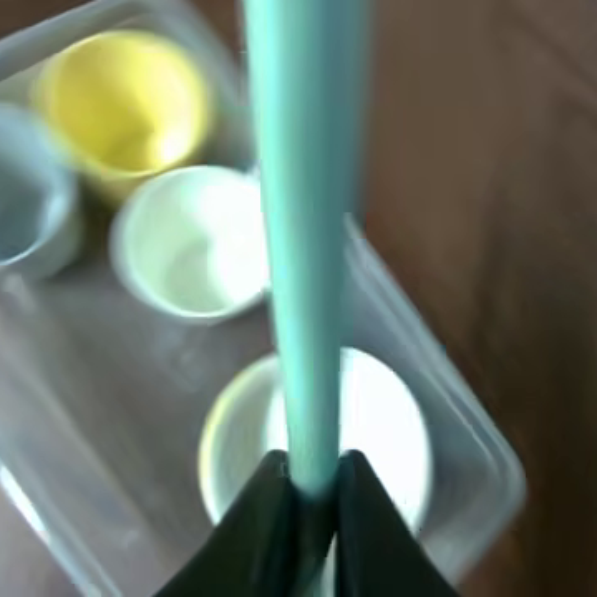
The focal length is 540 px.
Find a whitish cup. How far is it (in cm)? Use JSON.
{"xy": [189, 259], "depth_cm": 25.8}
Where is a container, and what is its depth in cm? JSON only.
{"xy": [75, 378], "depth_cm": 32.2}
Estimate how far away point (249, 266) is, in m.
0.262
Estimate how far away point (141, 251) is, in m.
0.255
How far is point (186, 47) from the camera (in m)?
0.371
